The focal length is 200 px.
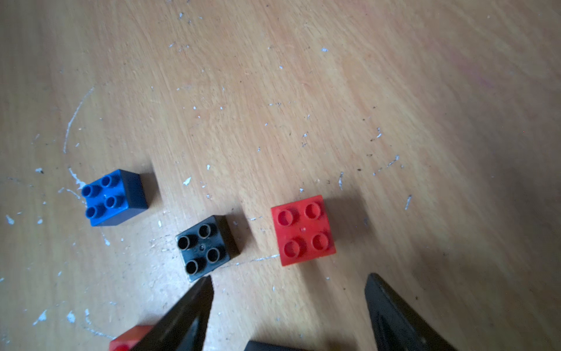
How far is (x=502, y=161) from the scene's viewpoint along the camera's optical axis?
5.60 inches

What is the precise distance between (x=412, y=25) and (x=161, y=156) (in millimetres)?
242

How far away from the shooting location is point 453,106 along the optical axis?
153mm

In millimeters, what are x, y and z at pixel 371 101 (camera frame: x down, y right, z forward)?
(-55, 72, 161)

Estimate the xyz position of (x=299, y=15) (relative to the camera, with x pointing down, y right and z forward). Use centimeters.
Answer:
(-13.9, 1.5, 18.5)

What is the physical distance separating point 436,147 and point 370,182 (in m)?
0.056

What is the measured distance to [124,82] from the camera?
19.0cm

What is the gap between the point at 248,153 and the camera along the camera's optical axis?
0.162 m

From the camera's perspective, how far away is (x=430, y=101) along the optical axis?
15.6 centimetres

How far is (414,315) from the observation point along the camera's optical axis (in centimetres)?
6.8

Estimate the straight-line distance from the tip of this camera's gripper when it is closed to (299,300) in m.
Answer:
0.053

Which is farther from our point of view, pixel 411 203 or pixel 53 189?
pixel 53 189

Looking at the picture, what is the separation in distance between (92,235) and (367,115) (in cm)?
24.3

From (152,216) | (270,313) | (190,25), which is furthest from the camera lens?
(190,25)

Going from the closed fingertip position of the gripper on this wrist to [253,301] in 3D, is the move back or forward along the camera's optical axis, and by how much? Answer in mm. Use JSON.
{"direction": "forward", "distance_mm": 44}

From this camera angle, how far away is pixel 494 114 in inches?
5.88

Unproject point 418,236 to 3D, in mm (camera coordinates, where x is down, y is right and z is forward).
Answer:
(41, 94, 138)

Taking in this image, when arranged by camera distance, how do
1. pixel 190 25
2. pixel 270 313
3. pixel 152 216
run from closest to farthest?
1. pixel 270 313
2. pixel 152 216
3. pixel 190 25

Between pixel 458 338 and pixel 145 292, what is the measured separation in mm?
217

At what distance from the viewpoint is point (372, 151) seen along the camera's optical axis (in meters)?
0.152

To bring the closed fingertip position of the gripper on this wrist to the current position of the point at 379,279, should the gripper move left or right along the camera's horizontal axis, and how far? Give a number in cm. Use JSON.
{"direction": "right", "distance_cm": 4.1}

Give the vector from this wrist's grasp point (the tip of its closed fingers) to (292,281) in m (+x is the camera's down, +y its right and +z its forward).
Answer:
(0.020, 0.005, 0.044)

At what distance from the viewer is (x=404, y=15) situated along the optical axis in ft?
0.569

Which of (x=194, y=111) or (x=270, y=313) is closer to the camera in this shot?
(x=270, y=313)

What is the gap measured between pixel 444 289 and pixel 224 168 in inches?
6.92

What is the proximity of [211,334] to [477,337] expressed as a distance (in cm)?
17.4

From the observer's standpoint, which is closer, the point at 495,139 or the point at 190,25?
the point at 495,139
